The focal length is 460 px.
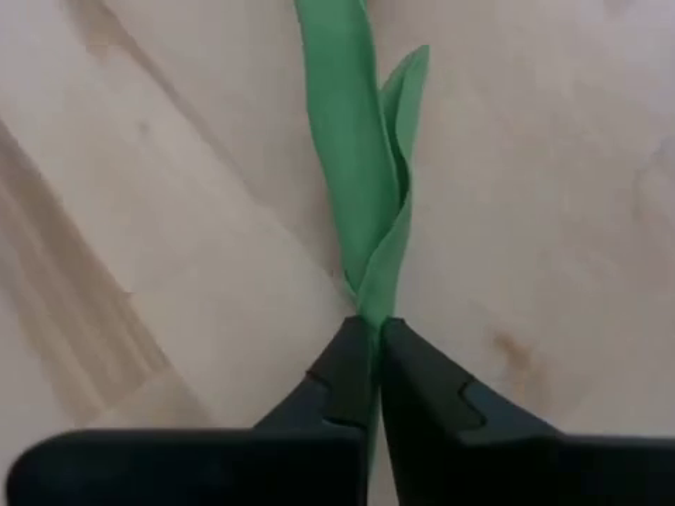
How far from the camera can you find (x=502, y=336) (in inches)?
4.96

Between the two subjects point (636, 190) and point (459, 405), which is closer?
point (459, 405)

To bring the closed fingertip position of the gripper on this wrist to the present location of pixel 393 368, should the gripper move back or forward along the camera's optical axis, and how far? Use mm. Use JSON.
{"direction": "back", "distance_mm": 25}

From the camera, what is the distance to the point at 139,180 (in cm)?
13.4

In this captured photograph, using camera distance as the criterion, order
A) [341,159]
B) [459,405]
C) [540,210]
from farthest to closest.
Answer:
[540,210] > [341,159] > [459,405]

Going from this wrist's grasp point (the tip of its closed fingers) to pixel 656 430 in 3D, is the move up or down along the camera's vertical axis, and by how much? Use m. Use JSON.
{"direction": "down", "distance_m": 0.029}

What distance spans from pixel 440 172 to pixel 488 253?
0.095 ft

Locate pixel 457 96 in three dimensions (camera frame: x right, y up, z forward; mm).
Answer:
(39, 51, 148)

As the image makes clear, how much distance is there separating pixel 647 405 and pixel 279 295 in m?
0.105

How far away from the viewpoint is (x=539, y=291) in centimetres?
13.0

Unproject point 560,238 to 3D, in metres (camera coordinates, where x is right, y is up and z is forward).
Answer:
(0.067, 0.004, 0.136)

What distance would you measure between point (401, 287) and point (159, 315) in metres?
0.067

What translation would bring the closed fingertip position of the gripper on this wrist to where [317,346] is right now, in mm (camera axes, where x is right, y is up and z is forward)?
(-16, -6, 14)

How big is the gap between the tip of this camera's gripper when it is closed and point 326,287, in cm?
2.4

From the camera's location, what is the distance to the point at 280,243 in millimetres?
130

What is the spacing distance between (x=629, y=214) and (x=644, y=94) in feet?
0.150

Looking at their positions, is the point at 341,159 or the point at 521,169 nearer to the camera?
the point at 341,159

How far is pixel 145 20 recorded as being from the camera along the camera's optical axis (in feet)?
0.492

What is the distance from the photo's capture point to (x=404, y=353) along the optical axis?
0.275 feet

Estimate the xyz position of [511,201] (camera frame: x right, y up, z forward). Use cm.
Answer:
(5.3, 1.6, 13.8)

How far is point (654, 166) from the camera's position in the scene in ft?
0.475

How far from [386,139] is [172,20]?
9.0 centimetres

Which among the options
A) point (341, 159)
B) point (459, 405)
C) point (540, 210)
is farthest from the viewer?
point (540, 210)

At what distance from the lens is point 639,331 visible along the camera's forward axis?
0.129 m

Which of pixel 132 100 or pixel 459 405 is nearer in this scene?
pixel 459 405

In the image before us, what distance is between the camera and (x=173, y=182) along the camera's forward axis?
5.28 inches
